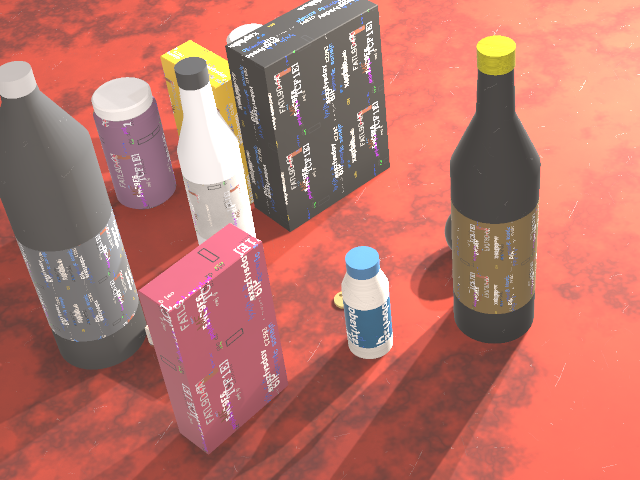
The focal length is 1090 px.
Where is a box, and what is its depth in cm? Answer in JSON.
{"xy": [311, 107], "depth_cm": 109.6}
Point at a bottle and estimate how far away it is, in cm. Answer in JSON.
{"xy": [366, 304], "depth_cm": 97.5}
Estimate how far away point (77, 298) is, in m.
0.984
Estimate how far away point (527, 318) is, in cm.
101.7
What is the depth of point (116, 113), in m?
1.128
